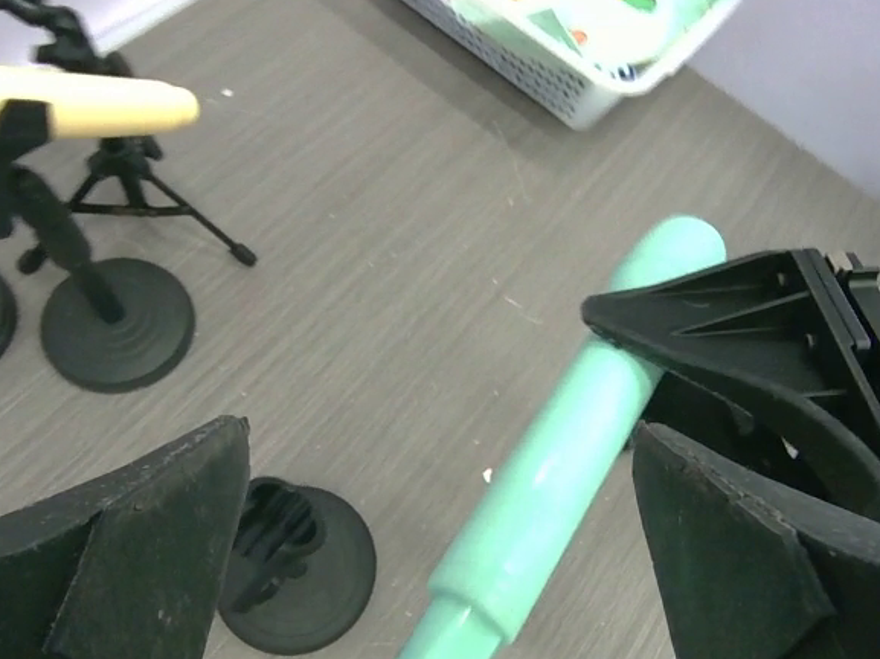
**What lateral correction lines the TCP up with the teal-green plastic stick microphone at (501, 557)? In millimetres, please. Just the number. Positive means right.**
18

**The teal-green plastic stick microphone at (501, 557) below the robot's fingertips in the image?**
yes

